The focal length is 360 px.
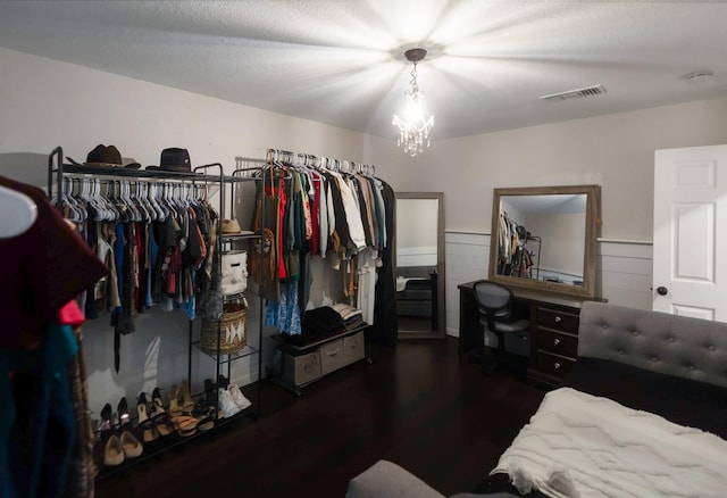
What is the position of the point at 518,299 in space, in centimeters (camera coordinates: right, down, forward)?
(140, 46, 323)

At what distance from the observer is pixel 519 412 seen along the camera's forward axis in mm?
2664

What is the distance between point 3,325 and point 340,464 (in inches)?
75.7

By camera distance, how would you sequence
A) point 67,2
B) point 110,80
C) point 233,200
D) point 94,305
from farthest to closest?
point 233,200
point 110,80
point 94,305
point 67,2

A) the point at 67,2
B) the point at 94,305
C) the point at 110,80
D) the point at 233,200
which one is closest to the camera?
the point at 67,2

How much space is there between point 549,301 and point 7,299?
10.8ft

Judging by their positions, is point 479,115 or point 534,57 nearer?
point 534,57

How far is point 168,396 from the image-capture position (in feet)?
8.48

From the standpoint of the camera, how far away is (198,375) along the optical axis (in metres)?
2.79

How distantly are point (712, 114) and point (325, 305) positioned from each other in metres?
3.56

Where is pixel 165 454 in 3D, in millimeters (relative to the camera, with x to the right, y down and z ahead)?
(-1217, 1259, 2197)

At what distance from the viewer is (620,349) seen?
6.75 feet

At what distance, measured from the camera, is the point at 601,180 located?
3230 mm

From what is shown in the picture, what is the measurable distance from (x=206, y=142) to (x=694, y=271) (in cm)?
371

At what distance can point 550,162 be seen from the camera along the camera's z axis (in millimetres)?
3516

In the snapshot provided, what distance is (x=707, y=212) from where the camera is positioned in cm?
249

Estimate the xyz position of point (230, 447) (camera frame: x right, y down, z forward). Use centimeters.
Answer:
(-84, 125, 226)

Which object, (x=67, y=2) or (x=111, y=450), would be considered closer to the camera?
(x=67, y=2)

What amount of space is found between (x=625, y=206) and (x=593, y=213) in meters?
0.24

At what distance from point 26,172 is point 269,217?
1414mm

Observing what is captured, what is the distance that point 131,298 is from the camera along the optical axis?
2.03 m

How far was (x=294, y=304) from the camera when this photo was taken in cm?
289

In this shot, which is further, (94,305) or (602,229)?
(602,229)
